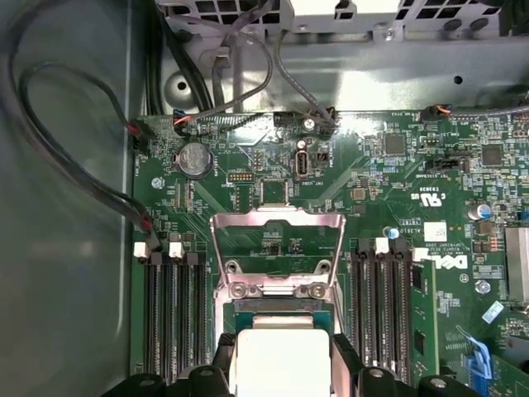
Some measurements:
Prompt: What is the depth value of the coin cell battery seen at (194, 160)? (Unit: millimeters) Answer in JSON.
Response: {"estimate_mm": 198}

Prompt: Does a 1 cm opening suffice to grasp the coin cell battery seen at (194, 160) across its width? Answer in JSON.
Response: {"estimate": false}

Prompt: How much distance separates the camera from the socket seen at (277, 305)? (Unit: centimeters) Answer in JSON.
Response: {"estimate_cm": 15.5}

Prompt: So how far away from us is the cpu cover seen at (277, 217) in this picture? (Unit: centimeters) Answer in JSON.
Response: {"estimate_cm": 14.5}

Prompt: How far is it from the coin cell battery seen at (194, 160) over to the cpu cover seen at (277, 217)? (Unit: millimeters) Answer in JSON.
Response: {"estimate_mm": 79}

